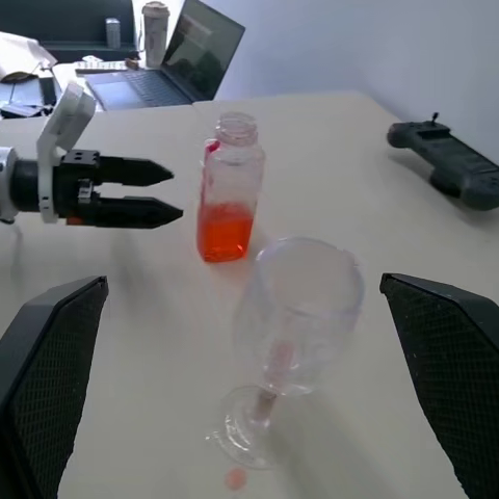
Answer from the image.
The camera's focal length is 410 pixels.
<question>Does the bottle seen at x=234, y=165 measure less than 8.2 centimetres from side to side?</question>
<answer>yes</answer>
